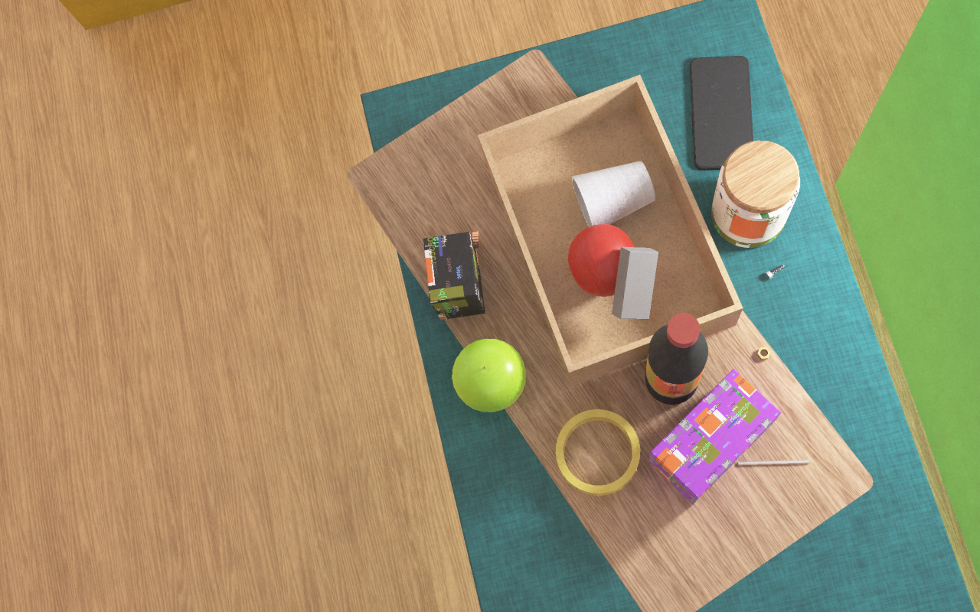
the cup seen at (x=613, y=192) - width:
6 centimeters
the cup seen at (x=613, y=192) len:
9 centimeters
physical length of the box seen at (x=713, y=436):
13 centimeters
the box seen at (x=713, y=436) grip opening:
7 centimeters
